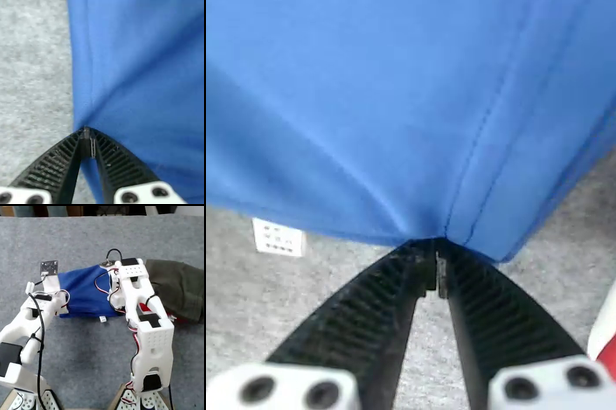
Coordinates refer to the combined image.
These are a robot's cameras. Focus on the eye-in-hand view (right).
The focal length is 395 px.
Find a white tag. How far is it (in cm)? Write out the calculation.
Location: (279, 236)
Edge pixels: (254, 234), (307, 242)
Span in the image = sqrt((307 - 254)^2 + (242 - 234)^2) = 54 px
Real span ≈ 1.9 cm
Distance from the camera = focal length * real span / span in the image = 395 * 1.9 / 54 = 13.9 cm
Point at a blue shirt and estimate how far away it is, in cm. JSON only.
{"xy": [404, 104], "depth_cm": 10.1}
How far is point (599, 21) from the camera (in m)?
0.082
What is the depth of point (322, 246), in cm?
14.0
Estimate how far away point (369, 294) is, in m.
0.100
